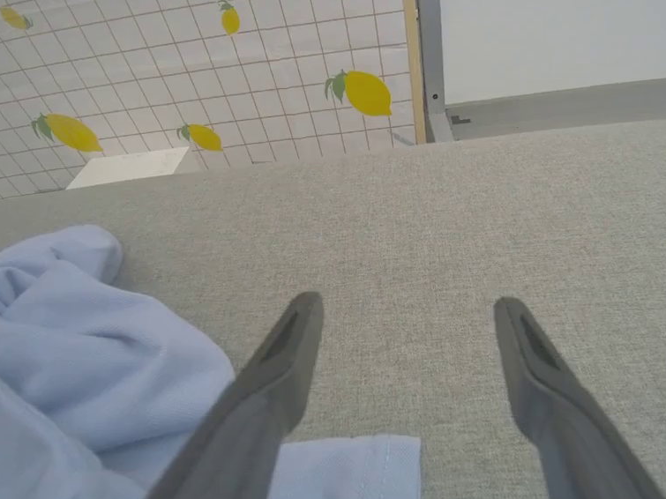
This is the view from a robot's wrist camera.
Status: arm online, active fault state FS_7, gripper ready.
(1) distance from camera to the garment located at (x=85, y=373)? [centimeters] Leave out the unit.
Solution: 18.4
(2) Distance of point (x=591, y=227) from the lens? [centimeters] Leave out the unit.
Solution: 23.5
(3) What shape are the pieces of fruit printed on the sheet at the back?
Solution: Oval, with pointed tips
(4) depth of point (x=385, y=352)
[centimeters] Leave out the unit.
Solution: 19.8
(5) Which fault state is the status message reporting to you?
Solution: FS_7
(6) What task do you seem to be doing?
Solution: Handling or folding a cloth
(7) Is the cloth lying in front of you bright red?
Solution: No, the cloth is light blue.
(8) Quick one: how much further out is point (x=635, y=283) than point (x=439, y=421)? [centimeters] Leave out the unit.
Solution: 3.3
